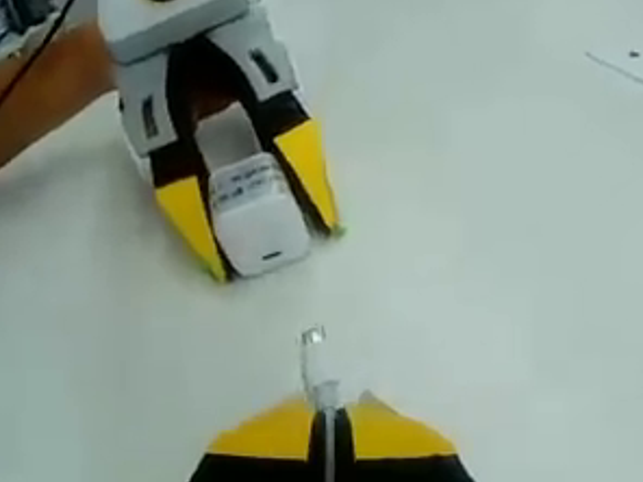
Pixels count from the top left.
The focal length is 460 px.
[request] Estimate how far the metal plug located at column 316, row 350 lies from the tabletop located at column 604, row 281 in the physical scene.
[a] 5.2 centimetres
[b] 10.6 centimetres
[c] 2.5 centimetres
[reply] [b] 10.6 centimetres
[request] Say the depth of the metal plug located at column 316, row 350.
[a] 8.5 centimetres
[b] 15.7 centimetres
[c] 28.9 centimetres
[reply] [b] 15.7 centimetres
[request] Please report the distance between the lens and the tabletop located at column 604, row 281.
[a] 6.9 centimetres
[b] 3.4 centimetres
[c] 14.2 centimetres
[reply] [c] 14.2 centimetres
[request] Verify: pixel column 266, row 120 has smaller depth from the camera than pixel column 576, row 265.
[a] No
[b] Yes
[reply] [a] No
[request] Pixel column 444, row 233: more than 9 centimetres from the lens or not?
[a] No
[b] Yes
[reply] [b] Yes
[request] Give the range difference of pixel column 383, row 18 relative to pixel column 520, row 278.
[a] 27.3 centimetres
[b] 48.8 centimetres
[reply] [a] 27.3 centimetres
